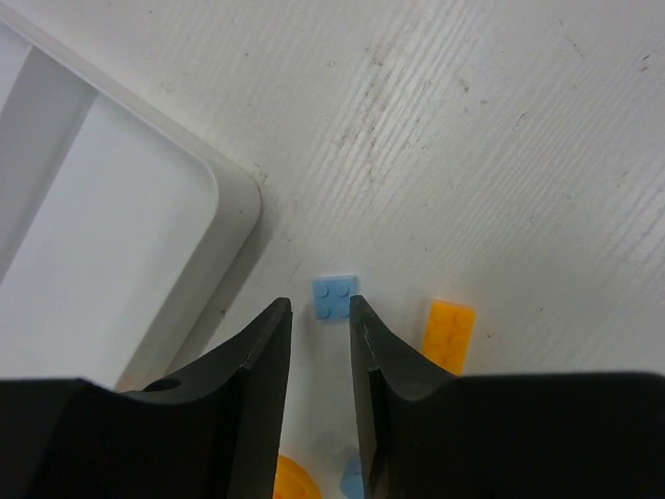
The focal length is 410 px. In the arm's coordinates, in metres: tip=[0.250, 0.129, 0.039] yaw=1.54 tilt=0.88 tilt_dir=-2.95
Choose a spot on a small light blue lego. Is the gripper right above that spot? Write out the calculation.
Small light blue lego: pixel (334, 291)
Going straight down, the gripper lands at: (333, 299)
Gap right in the picture: about 0.000 m
Gap up in the picture: about 0.003 m
Picture right, in the arm's axes = (cos(yaw), sin(yaw)) = (cos(1.54), sin(1.54)) = (0.031, 1.000)
Picture up, in the arm's axes = (-sin(yaw), cos(yaw)) = (-1.000, 0.031)
Move = gap right * picture right + gap up * picture up = 0.000 * (0.031, 1.000) + 0.003 * (-1.000, 0.031) = (-0.003, 0.000) m
New position = tip + move = (0.250, 0.129) + (-0.003, 0.000) = (0.247, 0.129) m
Distance to move = sqrt((-0.003)^2 + 0.000^2) = 0.003 m
Lined up (within 0.02 m)? 0.003 < 0.02, so yes
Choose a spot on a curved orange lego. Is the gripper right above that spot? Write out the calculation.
Curved orange lego: pixel (292, 472)
Going straight down, the gripper lands at: (333, 299)
Gap right in the picture: about -0.019 m
Gap up in the picture: about -0.074 m
Picture right, in the arm's axes = (cos(yaw), sin(yaw)) = (cos(1.54), sin(1.54)) = (0.031, 1.000)
Picture up, in the arm's axes = (-sin(yaw), cos(yaw)) = (-1.000, 0.031)
Move = gap right * picture right + gap up * picture up = -0.019 * (0.031, 1.000) + (-0.074) * (-1.000, 0.031) = (0.073, -0.021) m
New position = tip + move = (0.250, 0.129) + (0.073, -0.021) = (0.323, 0.108) m
Distance to move = sqrt(0.073^2 + (-0.021)^2) = 0.076 m
Lined up (within 0.02 m)? 0.076 >= 0.02, so no
